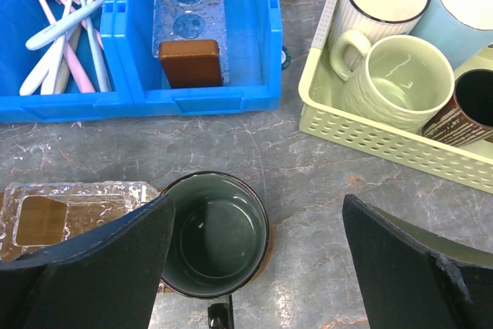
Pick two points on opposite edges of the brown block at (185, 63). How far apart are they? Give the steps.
Real size ≈ 5.9 cm
Opposite edges: (162, 65), (219, 62)
Size in pixels = √((219 - 162)² + (65 - 62)²) = 57 px
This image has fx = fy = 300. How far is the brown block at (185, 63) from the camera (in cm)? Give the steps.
Depth = focal length × real size / size in pixels = 300 × 5.9 / 57 = 31.1 cm
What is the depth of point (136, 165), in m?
0.341
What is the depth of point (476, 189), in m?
0.353
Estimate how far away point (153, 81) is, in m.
0.322
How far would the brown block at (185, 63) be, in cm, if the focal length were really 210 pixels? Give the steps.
Depth = focal length × real size / size in pixels = 210 × 5.9 / 57 = 21.7 cm
